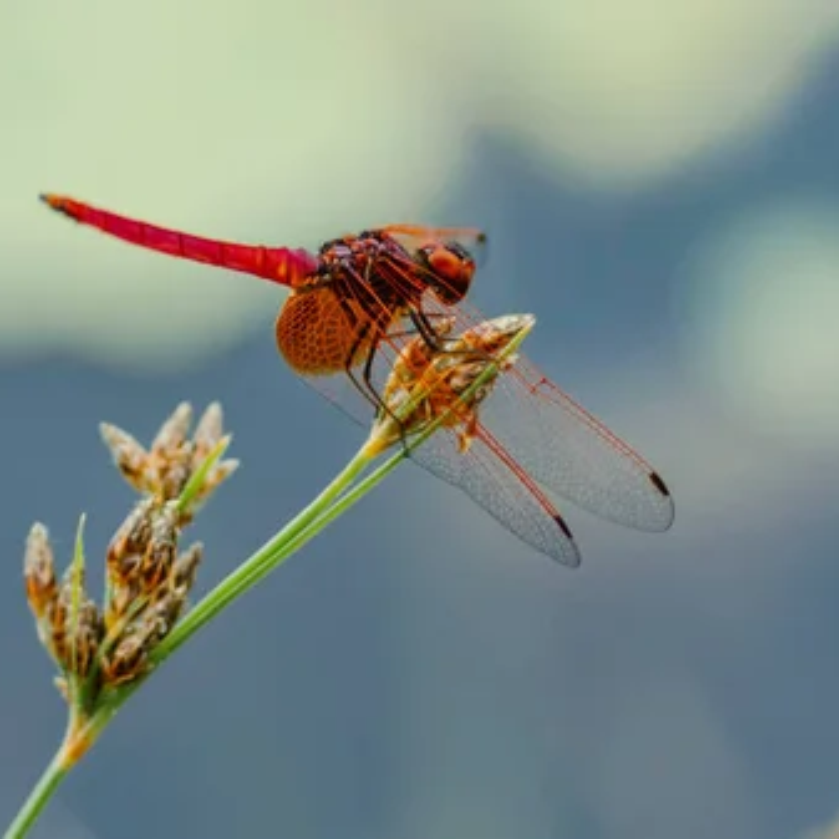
Q1. How far is it from pixel <68, 626> over to the dried seed head seen at <446, 379>?
A) 1.9 in
B) 0.8 in
C) 1.2 in
A1. C) 1.2 in

Q2. Can you tell how far the dried seed head seen at <446, 379> is from the camera?
A) 5.4 in
B) 10.6 in
A2. A) 5.4 in

Q3. Estimate the true distance between pixel <392, 277> and pixel <476, 367>.
A) 1.2 in
B) 1.8 in
C) 2.8 in
A3. B) 1.8 in

